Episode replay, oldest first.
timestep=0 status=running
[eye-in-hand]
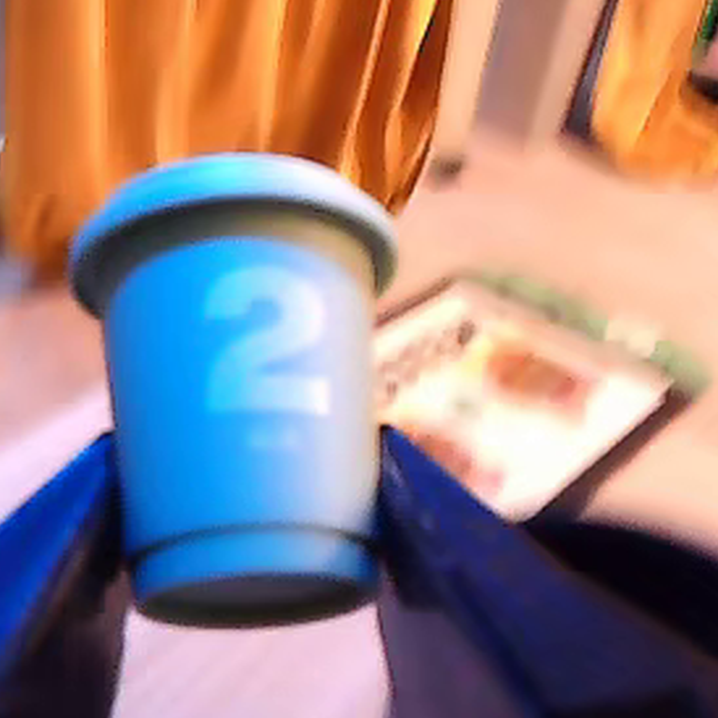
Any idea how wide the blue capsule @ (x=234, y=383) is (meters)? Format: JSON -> {"answer_m": 0.026}
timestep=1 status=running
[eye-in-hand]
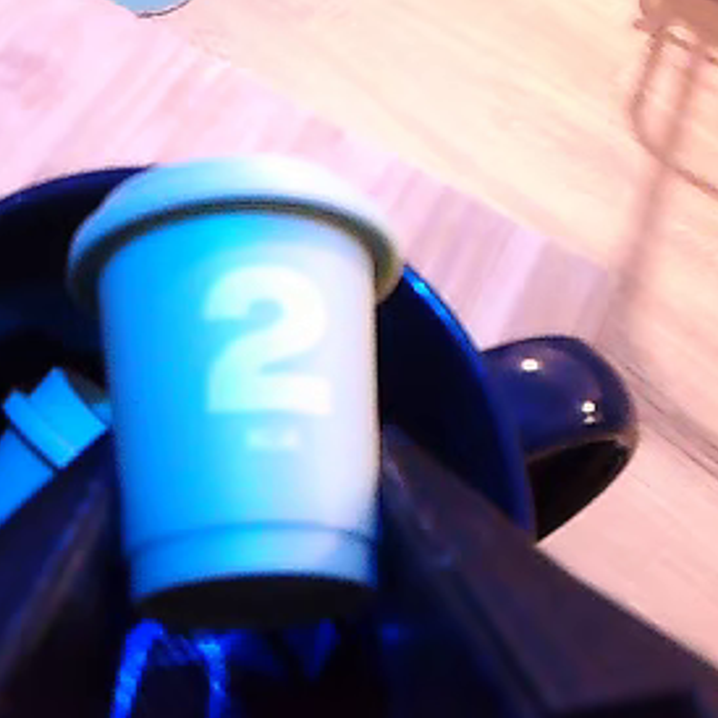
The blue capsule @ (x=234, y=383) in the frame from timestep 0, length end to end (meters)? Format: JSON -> {"answer_m": 0.047}
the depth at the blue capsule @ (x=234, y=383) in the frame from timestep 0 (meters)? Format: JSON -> {"answer_m": 0.112}
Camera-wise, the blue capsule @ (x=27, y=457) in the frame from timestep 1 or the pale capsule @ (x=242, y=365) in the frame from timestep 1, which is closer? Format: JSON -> {"answer": "pale capsule"}
